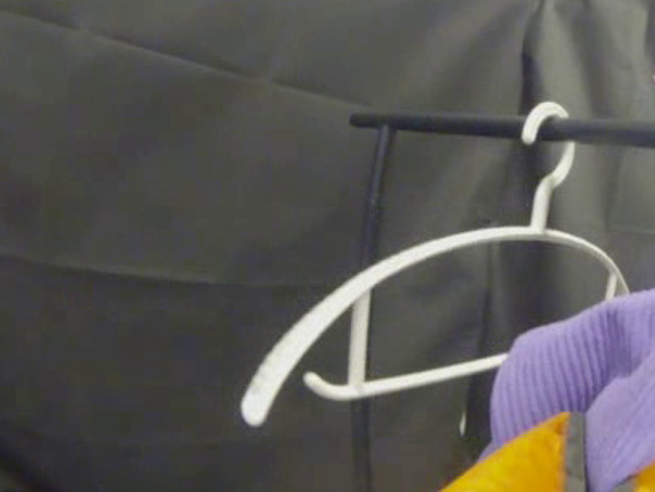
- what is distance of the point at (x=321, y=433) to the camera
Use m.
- It's 0.949 m away.
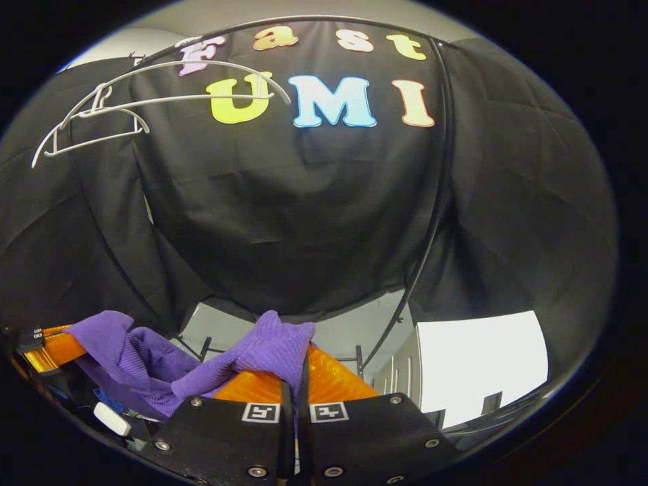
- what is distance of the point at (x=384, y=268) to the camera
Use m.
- It's 1.194 m away.
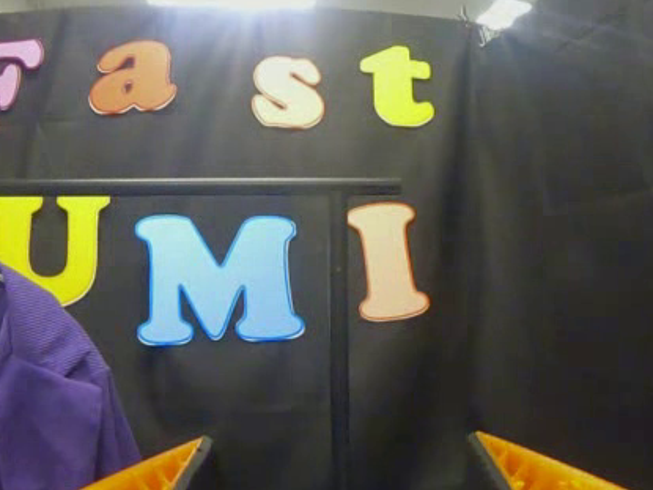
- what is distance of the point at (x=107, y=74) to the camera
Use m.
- It's 1.165 m away.
